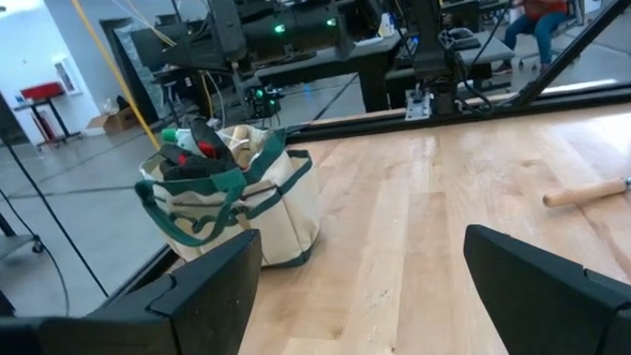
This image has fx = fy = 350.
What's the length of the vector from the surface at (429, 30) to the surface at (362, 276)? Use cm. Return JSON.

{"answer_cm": 50.3}

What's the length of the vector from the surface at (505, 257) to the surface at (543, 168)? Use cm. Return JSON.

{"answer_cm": 46.1}

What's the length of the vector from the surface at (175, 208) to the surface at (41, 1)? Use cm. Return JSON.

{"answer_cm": 636.9}

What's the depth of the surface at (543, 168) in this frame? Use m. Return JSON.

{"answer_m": 0.459}

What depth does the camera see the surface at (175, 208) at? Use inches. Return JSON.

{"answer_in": 13.4}

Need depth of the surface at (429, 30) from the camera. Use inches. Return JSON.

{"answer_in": 25.3}

